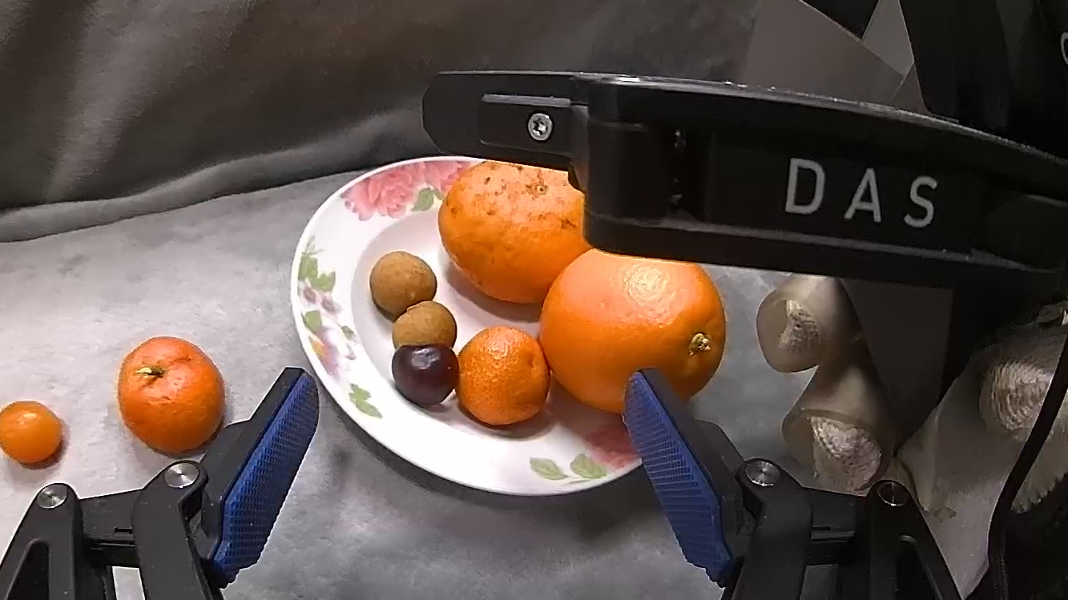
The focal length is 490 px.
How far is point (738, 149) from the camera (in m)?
0.054
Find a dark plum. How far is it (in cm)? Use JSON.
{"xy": [425, 370], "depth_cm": 16.8}
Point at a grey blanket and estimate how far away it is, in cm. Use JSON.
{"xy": [105, 16], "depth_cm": 16.1}
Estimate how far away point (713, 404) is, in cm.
21.4
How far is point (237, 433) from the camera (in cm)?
8.8
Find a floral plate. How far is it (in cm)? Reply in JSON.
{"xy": [572, 446], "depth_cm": 16.9}
